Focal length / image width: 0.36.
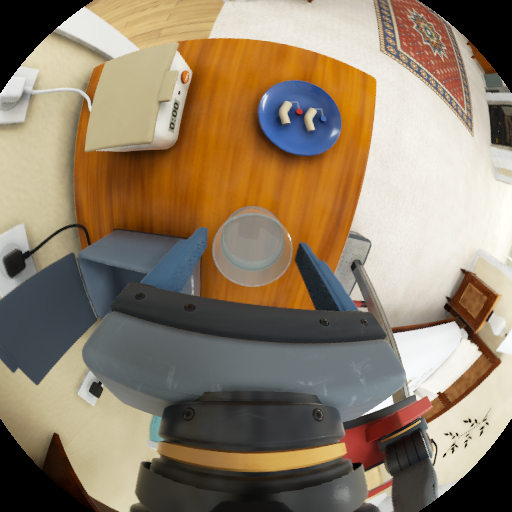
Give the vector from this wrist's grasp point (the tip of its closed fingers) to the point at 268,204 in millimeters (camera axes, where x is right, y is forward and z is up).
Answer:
(19, 11, 50)

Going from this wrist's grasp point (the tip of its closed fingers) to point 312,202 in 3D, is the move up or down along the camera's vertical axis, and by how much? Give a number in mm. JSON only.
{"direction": "up", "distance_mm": 54}

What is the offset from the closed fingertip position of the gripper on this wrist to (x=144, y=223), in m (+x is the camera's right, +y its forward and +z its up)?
(-0.155, 0.016, 0.033)

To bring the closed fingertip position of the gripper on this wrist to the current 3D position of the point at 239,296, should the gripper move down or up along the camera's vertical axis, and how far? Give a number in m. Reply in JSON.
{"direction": "down", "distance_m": 0.076}

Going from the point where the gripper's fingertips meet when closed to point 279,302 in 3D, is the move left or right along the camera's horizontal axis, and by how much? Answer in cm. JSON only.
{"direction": "right", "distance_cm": 4.1}

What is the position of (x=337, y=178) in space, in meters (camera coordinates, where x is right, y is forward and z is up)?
(0.104, 0.203, 0.099)

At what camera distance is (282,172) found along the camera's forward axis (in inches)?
7.94

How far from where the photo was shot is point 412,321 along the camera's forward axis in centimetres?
160.5

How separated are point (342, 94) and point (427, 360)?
1.913 meters

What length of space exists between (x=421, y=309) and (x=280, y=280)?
2447 millimetres

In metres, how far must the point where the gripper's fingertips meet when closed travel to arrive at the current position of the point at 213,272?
0.086

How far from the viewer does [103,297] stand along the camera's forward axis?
198mm

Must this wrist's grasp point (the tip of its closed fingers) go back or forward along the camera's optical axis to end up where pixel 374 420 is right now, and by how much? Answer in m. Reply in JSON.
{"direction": "forward", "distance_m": 0.103}

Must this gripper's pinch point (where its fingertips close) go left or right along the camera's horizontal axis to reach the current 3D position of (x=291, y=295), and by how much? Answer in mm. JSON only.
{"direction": "right", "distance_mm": 60}

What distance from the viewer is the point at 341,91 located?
0.149 m

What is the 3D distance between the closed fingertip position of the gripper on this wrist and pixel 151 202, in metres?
0.150

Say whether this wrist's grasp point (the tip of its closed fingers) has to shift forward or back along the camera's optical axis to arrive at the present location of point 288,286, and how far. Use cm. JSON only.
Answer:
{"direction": "forward", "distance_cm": 6.4}

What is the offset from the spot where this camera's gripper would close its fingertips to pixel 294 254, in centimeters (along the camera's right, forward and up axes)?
(5.7, 4.1, -1.1)

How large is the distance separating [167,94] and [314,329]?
0.206 m

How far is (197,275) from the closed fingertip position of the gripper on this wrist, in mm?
88
